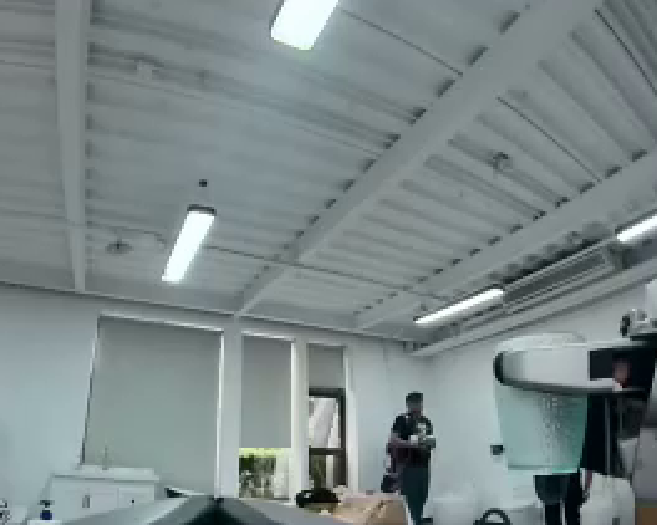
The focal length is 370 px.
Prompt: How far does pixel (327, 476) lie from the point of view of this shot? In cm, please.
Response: 452.4

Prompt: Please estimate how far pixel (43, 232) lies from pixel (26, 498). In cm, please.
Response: 267.6

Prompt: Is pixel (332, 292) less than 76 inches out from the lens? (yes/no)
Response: no

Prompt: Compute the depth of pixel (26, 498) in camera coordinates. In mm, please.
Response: 2353

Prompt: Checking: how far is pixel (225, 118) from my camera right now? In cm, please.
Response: 208.0

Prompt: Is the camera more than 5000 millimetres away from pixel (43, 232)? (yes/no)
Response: no

